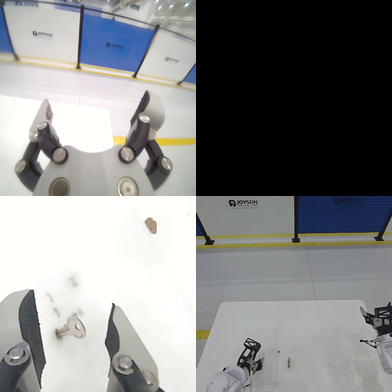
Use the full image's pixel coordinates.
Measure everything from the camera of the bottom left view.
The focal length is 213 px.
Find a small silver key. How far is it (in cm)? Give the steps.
Location: (74, 329)
Opposite edges: (59, 339), (82, 323)
Span in the image = √((82 − 59)² + (339 − 323)²) = 28 px
Physical span ≈ 2.5 cm
Depth = focal length × physical span / span in the image = 213 × 2.5 / 28 = 19.0 cm
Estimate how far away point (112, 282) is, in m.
0.182
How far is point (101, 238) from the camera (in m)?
0.182
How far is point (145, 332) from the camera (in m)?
0.182
